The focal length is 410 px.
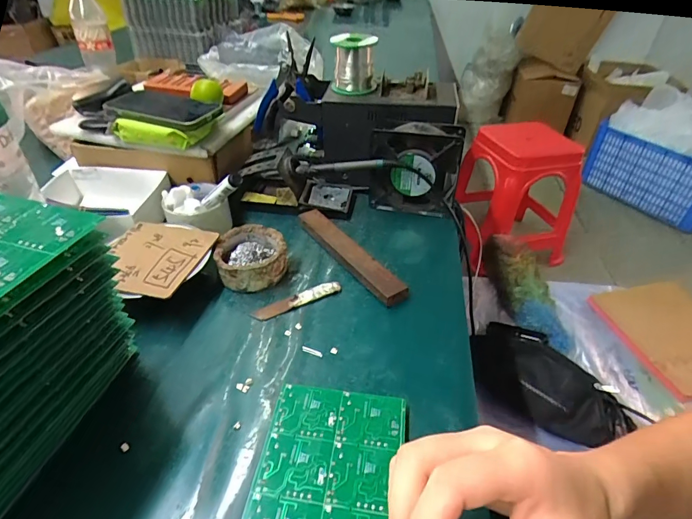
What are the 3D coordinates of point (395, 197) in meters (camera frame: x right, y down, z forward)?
(0.073, -0.091, 0.603)

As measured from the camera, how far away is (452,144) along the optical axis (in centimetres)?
52.0

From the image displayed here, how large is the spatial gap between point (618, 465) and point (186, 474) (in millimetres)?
293

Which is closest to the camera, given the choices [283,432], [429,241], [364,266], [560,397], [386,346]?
[283,432]

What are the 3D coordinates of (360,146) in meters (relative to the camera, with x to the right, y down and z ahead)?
(0.020, -0.160, 0.582)

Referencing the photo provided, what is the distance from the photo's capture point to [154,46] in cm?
120.3

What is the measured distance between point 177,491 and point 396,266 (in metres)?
0.323

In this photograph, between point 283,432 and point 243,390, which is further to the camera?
point 243,390

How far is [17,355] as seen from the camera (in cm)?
25.0

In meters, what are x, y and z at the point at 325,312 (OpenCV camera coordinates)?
(-0.022, 0.058, 0.444)

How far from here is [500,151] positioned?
1559 mm

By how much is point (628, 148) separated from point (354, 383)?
2.384 m

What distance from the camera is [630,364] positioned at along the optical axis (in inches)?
32.94

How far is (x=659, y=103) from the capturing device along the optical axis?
2170 millimetres

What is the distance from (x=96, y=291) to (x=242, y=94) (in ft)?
1.602

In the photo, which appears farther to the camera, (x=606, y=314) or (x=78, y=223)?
(x=606, y=314)

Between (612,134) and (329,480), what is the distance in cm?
237.8

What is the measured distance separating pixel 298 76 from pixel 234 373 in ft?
1.423

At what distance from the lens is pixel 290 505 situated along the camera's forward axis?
11.17 inches

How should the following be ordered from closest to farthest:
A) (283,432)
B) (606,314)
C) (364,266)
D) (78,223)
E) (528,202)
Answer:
1. (78,223)
2. (283,432)
3. (364,266)
4. (606,314)
5. (528,202)

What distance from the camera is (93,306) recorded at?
1.005 ft

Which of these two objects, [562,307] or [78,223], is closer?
[78,223]

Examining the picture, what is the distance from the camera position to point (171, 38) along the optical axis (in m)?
1.172
